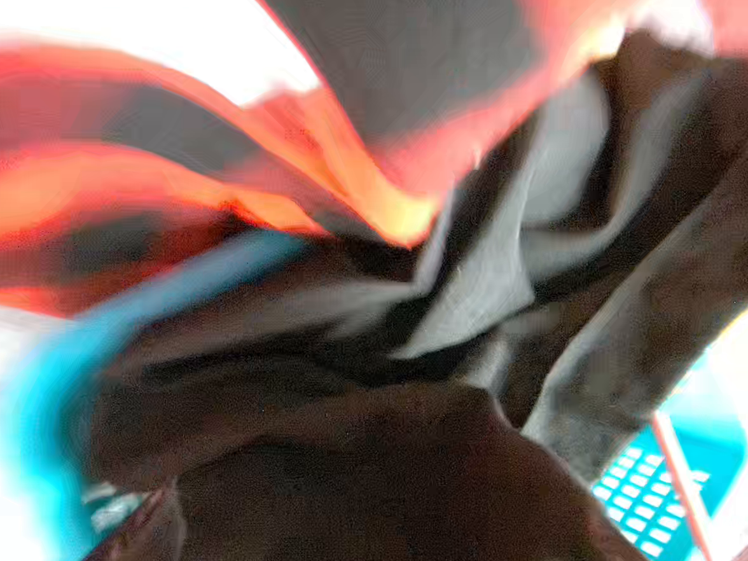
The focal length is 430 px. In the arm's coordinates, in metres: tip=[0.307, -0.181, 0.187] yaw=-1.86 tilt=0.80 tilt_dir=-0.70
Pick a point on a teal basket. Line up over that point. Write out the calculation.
Teal basket: pixel (635, 490)
Where the gripper would land: (246, 425)
Gap right in the image ≈ 0.246 m
Gap up in the image ≈ -0.043 m
Image right, in the arm's axes = (cos(yaw), sin(yaw)) = (cos(-1.86), sin(-1.86)) = (-0.285, -0.958)
Image up, in the arm's axes = (-sin(yaw), cos(yaw)) = (0.958, -0.285)
Move = gap right × image right + gap up × image up = 0.246 × (-0.285, -0.958) + (-0.043) × (0.958, -0.285) = (-0.111, -0.223) m
Goal = tip + move = (0.307, -0.181) + (-0.111, -0.223) = (0.196, -0.404) m
Distance to move = √((-0.111)² + (-0.223)²) = 0.249 m
Already lined up (within 0.02 m)? 0.249 ≥ 0.02, so no
